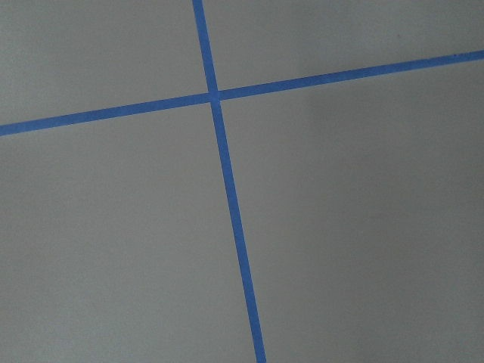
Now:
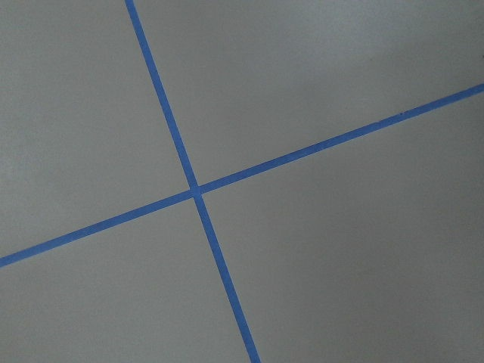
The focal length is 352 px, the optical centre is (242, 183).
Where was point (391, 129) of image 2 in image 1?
[440, 70]
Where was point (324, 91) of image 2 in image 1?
[379, 10]
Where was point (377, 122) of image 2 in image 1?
[428, 59]
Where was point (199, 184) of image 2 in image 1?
[219, 88]
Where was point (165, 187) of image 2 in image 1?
[181, 84]
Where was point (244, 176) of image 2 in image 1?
[271, 90]
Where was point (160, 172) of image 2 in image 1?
[177, 66]
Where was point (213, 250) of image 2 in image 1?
[223, 165]
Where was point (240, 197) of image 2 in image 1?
[263, 112]
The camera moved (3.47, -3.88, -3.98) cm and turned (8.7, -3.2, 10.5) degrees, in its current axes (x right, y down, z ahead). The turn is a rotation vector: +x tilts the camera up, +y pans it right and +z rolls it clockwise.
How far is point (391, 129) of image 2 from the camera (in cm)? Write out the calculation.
Match in image 1: (440, 70)
Lens distortion: small
Corrected for the turn = (440, 70) rotated by (-8.7, 3.2, -10.5) degrees = (438, 89)
Parallax in x = 438 - 391 = 47 px
Pixels from centre = 438 - 242 = 196 px
Depth = (focal length * move right - pixels from centre * move ahead) / parallax = (352 * 3.47 - 196 * (-3.98)) / 47 = (1221.44 - (-780.08)) / 47 = 2001.52 / 47 = 42.6 cm
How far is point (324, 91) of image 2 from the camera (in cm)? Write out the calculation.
Match in image 1: (379, 10)
Lens distortion: small
Corrected for the turn = (379, 10) rotated by (-8.7, 3.2, -10.5) degrees = (364, 47)
Parallax in y = 47 - 91 = -44 px
Pixels from centre = 47 - 183 = -136 px
Depth = (focal length * move down - pixels from centre * move ahead) / parallax = (352 * (-3.88) - (-136) * (-3.98)) / (-44) = (-1365.76 - 541.28) / (-44) = -1907.04 / (-44) = 43.3 cm
